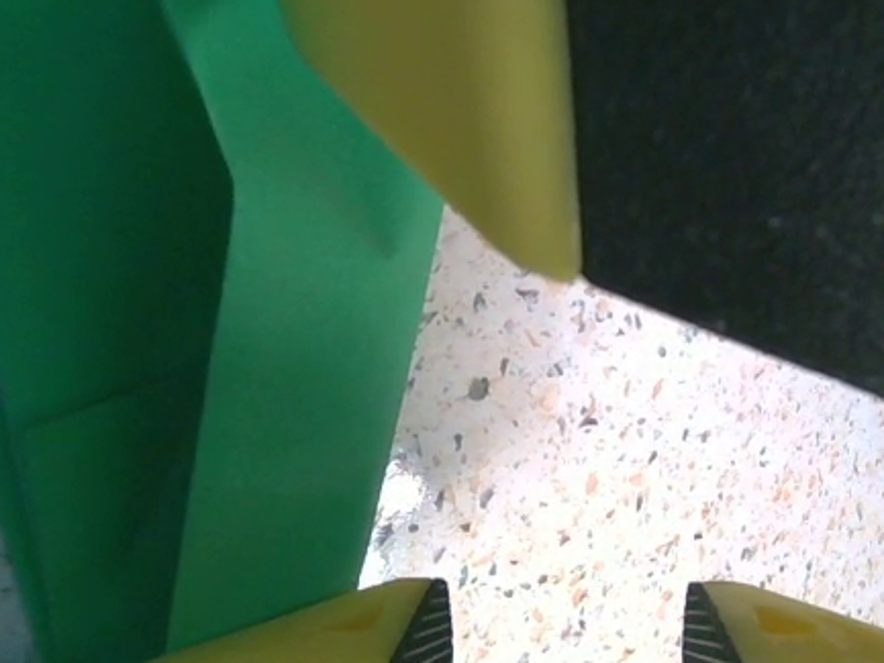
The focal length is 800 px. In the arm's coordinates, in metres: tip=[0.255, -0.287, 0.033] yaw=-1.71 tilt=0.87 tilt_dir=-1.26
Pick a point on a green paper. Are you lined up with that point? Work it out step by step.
Green paper: pixel (109, 227)
Spot straight below the gripper: (438, 558)
Error right in the picture ≈ -0.040 m
Error up in the picture ≈ 0.046 m
Picture right, in the arm's axes = (cos(yaw), sin(yaw)) = (cos(-1.71), sin(-1.71)) = (-0.139, -0.990)
Picture up, in the arm's axes = (-sin(yaw), cos(yaw)) = (0.990, -0.139)
Move = error right · picture right + error up · picture up = -0.040 · (-0.139, -0.990) + 0.046 · (0.990, -0.139) = (0.051, 0.033) m
Target = tip + move = (0.255, -0.287) + (0.051, 0.033) = (0.306, -0.254) m
Distance to move = √(0.051² + 0.033²) = 0.061 m
Lined up (within 0.02 m)? 0.061 ≥ 0.02, so no
